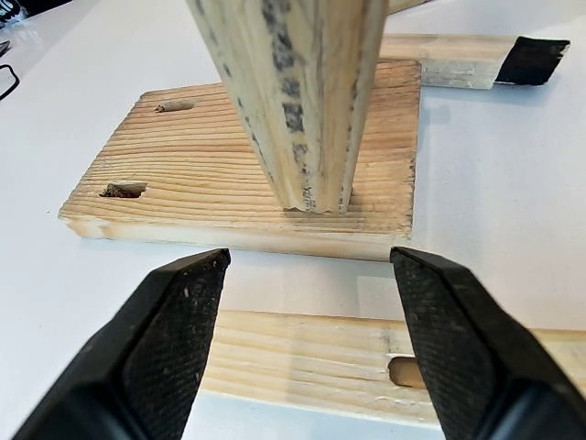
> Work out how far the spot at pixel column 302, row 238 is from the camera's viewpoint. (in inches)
Maybe 5.4 in.
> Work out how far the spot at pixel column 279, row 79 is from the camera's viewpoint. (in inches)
Maybe 2.8 in.
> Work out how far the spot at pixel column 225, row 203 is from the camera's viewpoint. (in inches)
Maybe 6.0 in.
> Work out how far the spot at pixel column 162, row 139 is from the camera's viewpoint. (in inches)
Maybe 7.7 in.
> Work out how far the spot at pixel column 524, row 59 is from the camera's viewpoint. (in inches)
Maybe 6.7 in.
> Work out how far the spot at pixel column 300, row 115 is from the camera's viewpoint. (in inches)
Maybe 3.1 in.
